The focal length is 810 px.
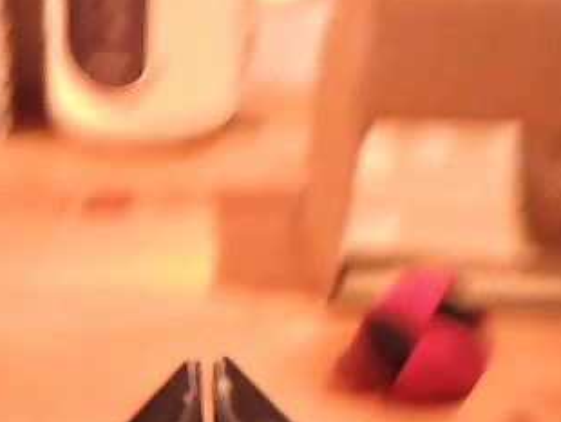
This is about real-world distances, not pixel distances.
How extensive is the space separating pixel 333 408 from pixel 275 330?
0.190 ft

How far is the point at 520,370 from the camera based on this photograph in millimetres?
406

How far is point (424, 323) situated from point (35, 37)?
1.439 feet

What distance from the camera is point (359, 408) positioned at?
1.216 feet

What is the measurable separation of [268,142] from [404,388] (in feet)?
0.920

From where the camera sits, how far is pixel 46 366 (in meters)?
0.376

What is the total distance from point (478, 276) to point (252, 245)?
125 mm

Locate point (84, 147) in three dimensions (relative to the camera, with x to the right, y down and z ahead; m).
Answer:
(-0.144, -0.047, 0.589)

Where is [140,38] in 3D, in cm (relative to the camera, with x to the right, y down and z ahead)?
(-9.7, -12.0, 55.9)

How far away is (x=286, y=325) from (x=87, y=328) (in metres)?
0.100

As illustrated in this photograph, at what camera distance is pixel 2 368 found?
372 millimetres

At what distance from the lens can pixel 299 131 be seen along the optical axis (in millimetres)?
641

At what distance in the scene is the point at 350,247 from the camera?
45.2 centimetres

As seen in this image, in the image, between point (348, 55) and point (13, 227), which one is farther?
point (13, 227)

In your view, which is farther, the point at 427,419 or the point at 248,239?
the point at 248,239

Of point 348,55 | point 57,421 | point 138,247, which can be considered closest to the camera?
point 57,421

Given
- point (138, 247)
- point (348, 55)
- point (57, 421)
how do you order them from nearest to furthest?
point (57, 421), point (348, 55), point (138, 247)

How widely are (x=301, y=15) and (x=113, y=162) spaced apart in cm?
24.5

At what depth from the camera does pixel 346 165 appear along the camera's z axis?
411 millimetres

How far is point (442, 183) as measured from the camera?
47.7 centimetres

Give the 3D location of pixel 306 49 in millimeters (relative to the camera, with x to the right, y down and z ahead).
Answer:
(23, -145, 742)

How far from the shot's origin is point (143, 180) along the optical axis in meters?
0.547
